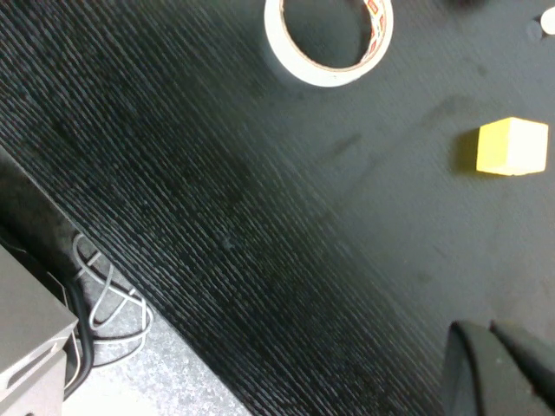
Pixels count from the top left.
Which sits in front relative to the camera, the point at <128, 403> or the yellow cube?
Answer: The yellow cube.
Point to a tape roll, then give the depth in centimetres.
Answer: <328, 39>, 40.4 centimeters
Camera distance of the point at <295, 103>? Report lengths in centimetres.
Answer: Approx. 39.0 centimeters.
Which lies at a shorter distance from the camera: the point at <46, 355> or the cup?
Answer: No cup in view, so I can't say.
